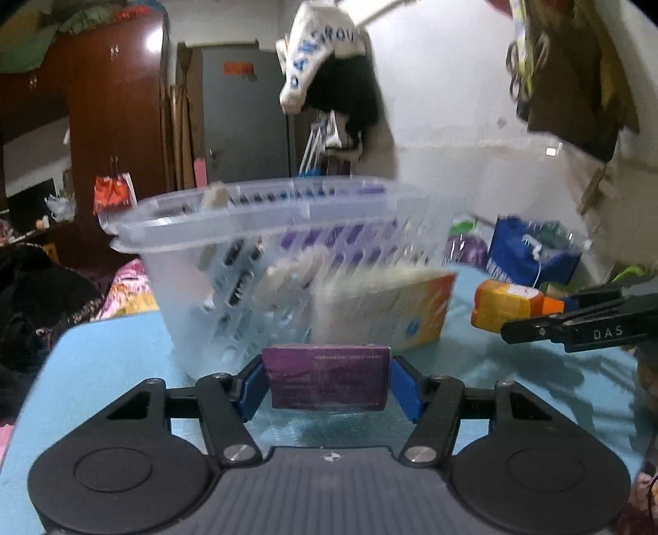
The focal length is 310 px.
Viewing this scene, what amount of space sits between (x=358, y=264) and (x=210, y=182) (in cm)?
250.8

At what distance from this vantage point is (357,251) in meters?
0.200

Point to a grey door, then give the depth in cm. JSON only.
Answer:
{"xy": [243, 119], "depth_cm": 221.9}

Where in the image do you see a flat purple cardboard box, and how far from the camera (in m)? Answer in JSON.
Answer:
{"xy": [327, 377], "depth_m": 0.135}

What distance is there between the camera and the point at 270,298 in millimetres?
193

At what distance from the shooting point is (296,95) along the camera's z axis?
40.79 inches

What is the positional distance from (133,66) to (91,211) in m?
1.145

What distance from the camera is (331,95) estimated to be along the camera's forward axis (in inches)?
43.43

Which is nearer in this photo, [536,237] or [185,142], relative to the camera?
[536,237]

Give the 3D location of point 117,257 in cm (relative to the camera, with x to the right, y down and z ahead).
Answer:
(-162.3, -27.2, 193.8)

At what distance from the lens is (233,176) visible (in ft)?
7.819

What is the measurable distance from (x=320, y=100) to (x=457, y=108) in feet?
1.865

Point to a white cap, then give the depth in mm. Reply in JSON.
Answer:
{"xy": [317, 54], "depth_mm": 949}

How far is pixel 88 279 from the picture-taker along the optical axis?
1.016 m

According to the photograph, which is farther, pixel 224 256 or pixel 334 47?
pixel 334 47

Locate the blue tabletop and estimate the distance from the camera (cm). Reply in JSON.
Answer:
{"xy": [103, 371], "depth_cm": 21.6}

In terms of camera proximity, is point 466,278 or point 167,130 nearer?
point 466,278

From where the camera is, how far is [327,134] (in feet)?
4.700

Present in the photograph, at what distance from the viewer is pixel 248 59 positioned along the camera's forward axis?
198.8 cm

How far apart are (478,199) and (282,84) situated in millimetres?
2214

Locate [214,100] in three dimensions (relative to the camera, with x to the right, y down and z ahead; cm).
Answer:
(-94.3, -159.2, 203.3)

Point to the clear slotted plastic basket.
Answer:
[263,231]

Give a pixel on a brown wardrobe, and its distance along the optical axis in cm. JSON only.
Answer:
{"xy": [111, 103], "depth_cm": 146.8}
